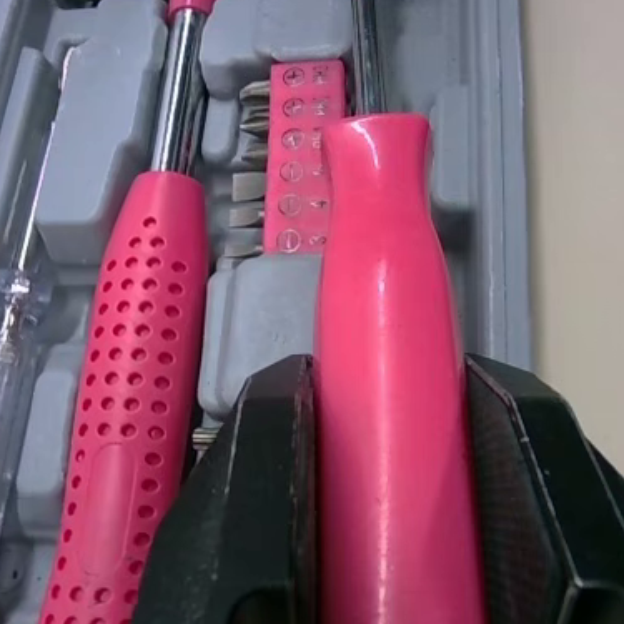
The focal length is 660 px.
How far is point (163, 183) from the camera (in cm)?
12.2
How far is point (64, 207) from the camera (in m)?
0.12
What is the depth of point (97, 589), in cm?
9.6
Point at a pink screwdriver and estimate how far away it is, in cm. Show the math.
Pixel: (142, 355)
Edge pixels: (86, 345), (196, 365)
Apparent span = sqrt((196 - 86)^2 + (365 - 345)^2) = 112 px
Actual span: about 1.9 cm
Distance from the camera = focal length * actual span / apparent span = 660 * 1.9 / 112 = 11.2 cm
